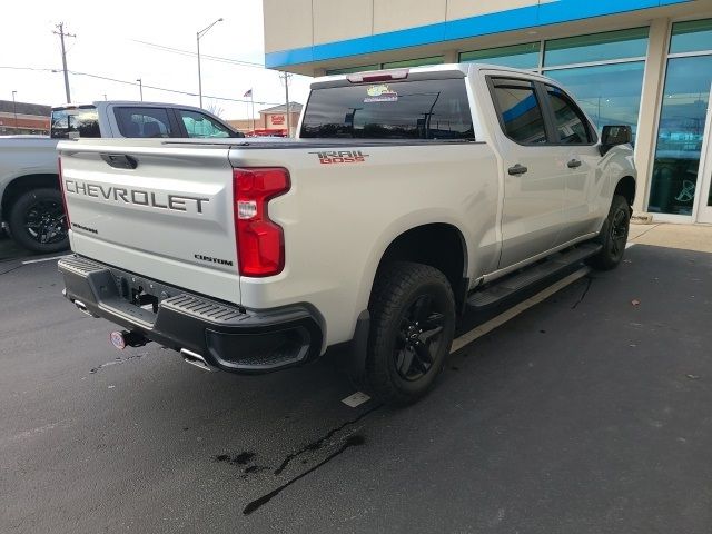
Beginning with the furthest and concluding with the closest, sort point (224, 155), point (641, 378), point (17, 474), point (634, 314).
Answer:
point (634, 314), point (641, 378), point (17, 474), point (224, 155)

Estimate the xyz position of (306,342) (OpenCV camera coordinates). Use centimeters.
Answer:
(-23, 35, 246)

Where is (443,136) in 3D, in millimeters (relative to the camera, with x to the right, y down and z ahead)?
(637, -954, 3846)

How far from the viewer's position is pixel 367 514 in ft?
7.69

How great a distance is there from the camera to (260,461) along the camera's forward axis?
2729mm

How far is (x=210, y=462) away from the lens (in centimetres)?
273

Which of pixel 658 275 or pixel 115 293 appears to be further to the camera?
pixel 658 275

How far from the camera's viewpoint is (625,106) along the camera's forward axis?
993cm

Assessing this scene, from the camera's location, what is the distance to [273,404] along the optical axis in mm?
3293

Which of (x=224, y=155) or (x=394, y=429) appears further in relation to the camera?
(x=394, y=429)

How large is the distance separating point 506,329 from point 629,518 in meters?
2.29

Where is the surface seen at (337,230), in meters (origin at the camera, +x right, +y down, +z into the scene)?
(-0.09, -0.17, 2.49)

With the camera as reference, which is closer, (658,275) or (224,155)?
(224,155)

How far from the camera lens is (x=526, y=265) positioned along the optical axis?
4.45 metres

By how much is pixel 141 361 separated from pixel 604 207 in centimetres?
473

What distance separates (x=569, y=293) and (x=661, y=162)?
5914mm

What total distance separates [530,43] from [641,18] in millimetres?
2329

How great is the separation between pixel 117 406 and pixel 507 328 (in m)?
3.08

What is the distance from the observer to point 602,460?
269 cm

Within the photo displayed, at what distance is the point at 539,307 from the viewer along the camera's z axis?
5.07 metres

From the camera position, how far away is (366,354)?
2846 millimetres

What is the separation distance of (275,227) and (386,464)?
1.35 metres

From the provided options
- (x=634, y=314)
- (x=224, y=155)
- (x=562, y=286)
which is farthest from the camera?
(x=562, y=286)
